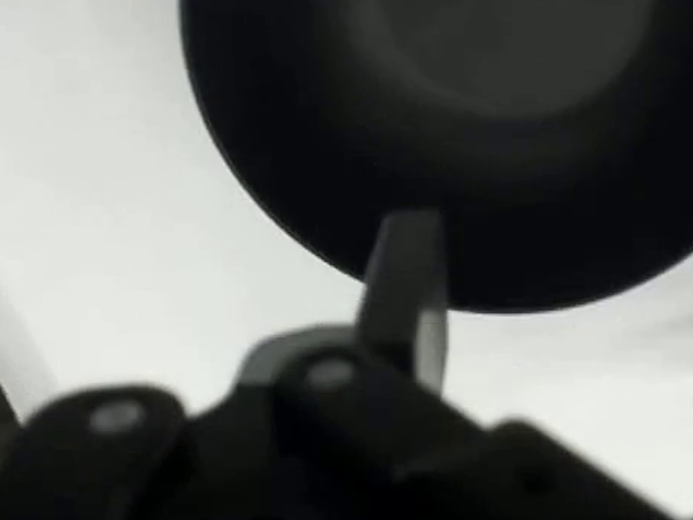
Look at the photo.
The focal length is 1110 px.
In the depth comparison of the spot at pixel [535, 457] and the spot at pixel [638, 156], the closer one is the spot at pixel [535, 457].
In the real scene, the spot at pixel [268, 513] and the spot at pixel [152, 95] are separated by 32 centimeters, point to point.
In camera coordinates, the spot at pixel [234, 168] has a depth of 35 centimeters.
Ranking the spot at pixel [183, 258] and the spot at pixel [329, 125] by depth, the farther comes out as the spot at pixel [183, 258].
